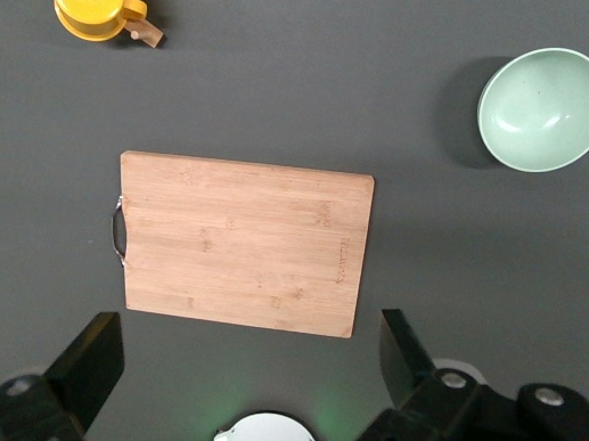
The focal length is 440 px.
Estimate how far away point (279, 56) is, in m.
0.537
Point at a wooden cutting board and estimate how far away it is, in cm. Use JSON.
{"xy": [237, 242], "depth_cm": 59.9}
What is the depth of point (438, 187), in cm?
56.3
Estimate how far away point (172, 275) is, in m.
0.626
